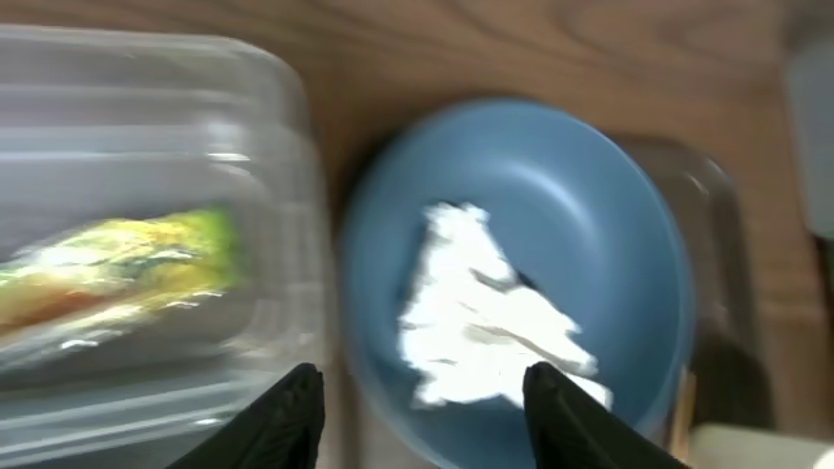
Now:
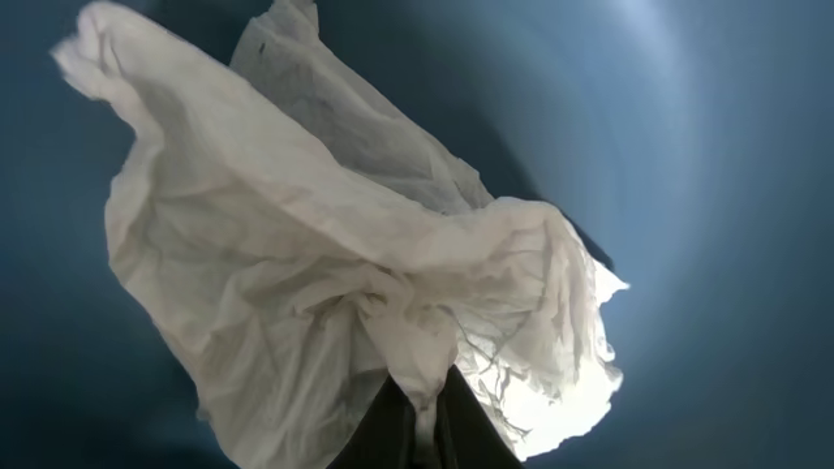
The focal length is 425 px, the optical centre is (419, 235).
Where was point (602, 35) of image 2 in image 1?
[555, 228]
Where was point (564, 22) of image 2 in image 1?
[541, 222]
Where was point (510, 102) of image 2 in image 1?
[519, 250]
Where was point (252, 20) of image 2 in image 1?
[431, 216]
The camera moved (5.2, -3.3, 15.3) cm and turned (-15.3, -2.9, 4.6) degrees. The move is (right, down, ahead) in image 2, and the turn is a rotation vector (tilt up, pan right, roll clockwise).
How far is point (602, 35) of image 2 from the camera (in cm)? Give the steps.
Match in image 1: (555, 228)
Lens distortion: small
With the camera's turn undone = (555, 228) rotated by (15.3, 2.9, -4.6) degrees = (580, 97)
Disparity in y = 97 - 35 = 62 px
Pixels from centre = 97 - 235 = -138 px
Depth = (focal length · move down - pixels from centre · move ahead) / disparity = (425 · (-3.3) - (-138) · 15.3) / 62 = (-1402.5 - (-2111.4)) / 62 = 708.9 / 62 = 11.4 cm
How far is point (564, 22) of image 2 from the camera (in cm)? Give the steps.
Match in image 1: (541, 222)
Lens distortion: small
With the camera's turn undone = (541, 222) rotated by (15.3, 2.9, -4.6) degrees = (565, 92)
Disparity in y = 92 - 22 = 70 px
Pixels from centre = 92 - 235 = -143 px
Depth = (focal length · move down - pixels from centre · move ahead) / disparity = (425 · (-3.3) - (-143) · 15.3) / 70 = (-1402.5 - (-2187.9)) / 70 = 785.4 / 70 = 11.2 cm
